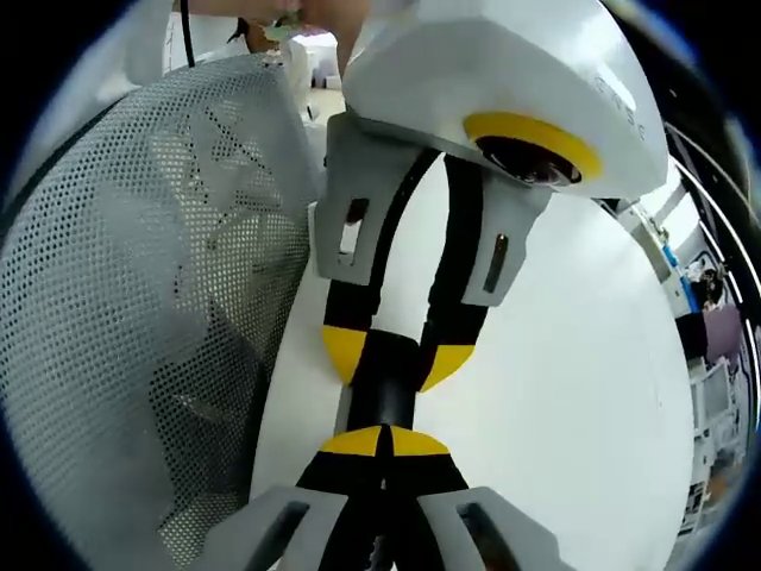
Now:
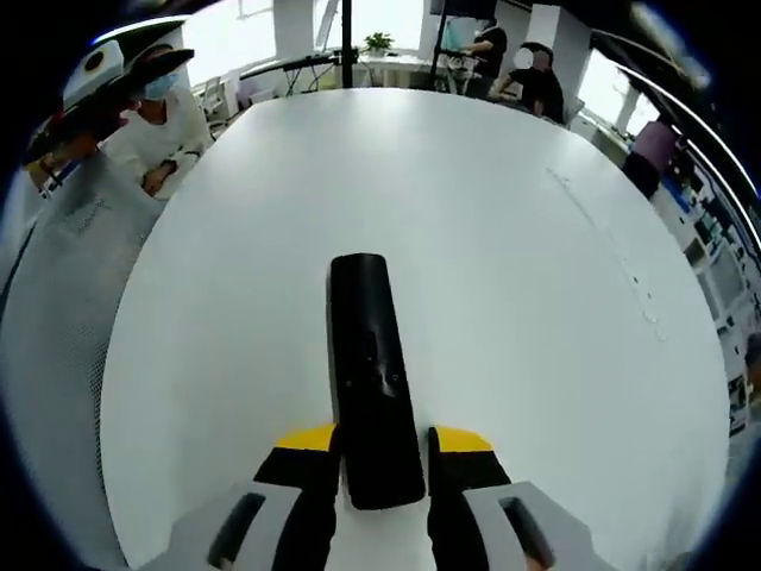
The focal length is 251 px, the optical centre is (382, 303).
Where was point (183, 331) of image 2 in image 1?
[433, 424]
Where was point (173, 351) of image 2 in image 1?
hidden
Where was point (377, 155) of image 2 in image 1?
[553, 255]
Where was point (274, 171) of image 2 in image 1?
hidden
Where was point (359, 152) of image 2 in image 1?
[541, 246]
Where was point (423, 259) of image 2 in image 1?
[591, 382]
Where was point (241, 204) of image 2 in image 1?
hidden
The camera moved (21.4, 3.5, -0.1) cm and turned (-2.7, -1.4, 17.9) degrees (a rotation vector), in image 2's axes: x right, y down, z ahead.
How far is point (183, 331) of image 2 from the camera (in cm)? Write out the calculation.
Match in image 1: (433, 424)
Lens distortion: too large to triangulate
Depth ≈ 15.1 cm
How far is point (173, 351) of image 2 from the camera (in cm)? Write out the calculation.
Match in image 1: hidden, so can't triangulate
Depth ≈ 14.2 cm
